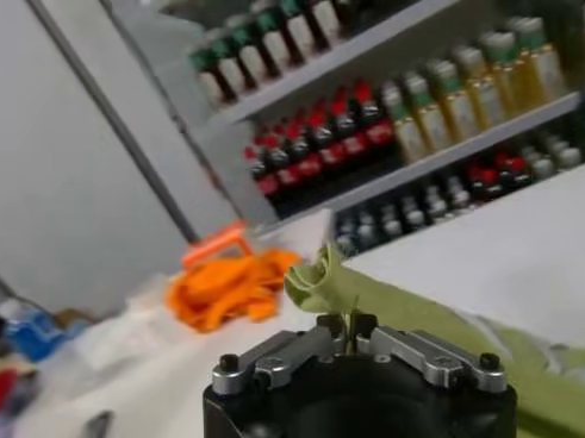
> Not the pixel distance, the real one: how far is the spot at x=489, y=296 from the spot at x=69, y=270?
It comes to 2.194 metres.
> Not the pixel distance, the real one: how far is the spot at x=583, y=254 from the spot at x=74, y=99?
It comes to 1.919 metres.
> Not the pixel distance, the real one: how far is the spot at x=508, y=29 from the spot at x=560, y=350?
It comes to 0.948 metres.
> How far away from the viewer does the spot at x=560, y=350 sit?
Close to 0.303 metres.
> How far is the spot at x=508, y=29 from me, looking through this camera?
I'd estimate 0.965 metres.
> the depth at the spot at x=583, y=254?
I'd say 0.385 metres.
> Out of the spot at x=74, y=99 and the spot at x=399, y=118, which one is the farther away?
The spot at x=74, y=99, it's more distant.
